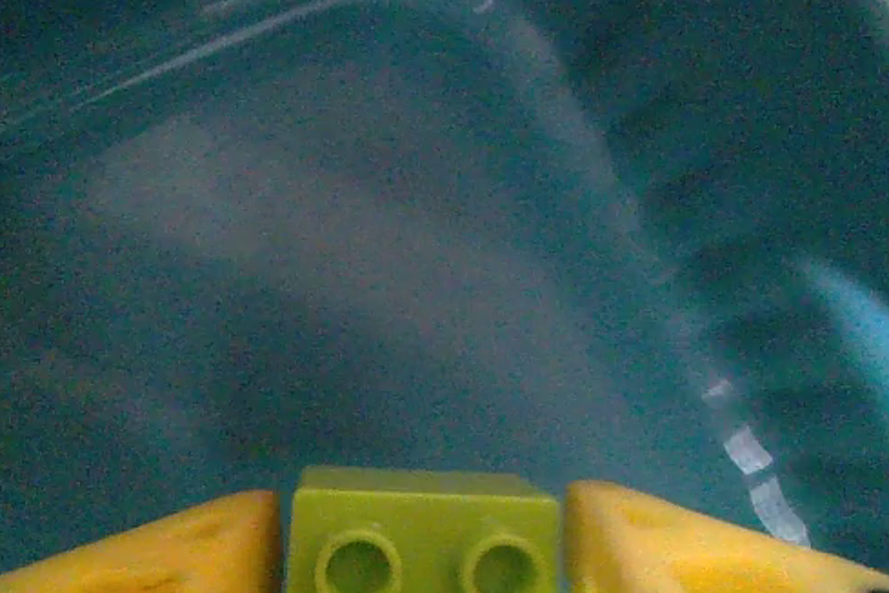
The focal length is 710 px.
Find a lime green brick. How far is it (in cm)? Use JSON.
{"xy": [422, 572], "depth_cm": 7.7}
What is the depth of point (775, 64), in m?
0.101
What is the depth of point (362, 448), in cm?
13.3
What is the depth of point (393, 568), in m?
0.075
